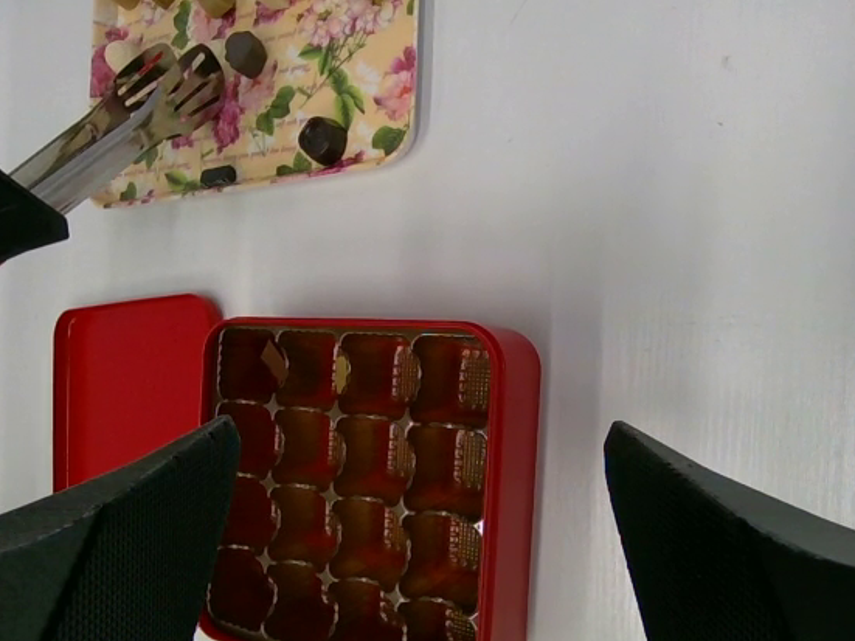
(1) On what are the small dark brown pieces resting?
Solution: On the floral-patterned tray
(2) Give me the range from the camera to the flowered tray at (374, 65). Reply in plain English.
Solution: Its depth is about 36.3 centimetres.
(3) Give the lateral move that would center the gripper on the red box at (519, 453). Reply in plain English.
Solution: My estimate is 4.5 centimetres right.
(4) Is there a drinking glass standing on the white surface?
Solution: No, there is no drinking glass in view.
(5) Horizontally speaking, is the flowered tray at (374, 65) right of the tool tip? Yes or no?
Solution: no
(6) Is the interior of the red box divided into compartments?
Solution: Yes, it is divided.
